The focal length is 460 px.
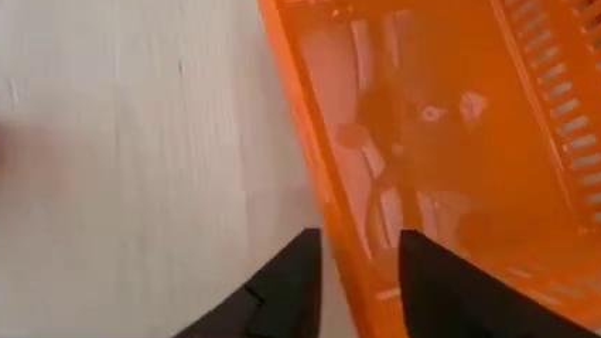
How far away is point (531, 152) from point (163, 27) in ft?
0.50

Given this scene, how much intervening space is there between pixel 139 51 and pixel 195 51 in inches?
0.86

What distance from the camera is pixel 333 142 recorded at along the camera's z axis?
0.578 ft

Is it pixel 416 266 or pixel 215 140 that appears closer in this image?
pixel 416 266

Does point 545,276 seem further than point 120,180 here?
No

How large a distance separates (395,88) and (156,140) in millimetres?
94

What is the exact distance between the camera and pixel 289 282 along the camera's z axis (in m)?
0.08

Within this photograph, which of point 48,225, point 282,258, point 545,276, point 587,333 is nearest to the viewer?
point 587,333

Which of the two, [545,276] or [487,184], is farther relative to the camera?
[487,184]

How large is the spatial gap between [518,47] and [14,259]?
0.682 ft

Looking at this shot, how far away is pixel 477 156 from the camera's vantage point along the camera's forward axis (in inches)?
6.92

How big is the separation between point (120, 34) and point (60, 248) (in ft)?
0.28

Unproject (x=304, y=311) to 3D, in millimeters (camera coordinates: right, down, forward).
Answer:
(1, 23, 72)

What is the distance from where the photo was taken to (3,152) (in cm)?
17.4

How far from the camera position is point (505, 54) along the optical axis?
18.3cm

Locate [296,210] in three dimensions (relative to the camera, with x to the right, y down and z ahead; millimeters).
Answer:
(-1, 15, 172)

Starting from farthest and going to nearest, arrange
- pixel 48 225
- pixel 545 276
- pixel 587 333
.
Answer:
pixel 48 225, pixel 545 276, pixel 587 333

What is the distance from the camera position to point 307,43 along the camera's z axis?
0.18 meters

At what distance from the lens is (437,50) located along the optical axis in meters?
0.18

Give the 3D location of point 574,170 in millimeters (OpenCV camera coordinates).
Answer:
(106, 1, 172)

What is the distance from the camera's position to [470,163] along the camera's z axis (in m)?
0.17

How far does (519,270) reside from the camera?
153 millimetres

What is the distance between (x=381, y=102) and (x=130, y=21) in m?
0.10
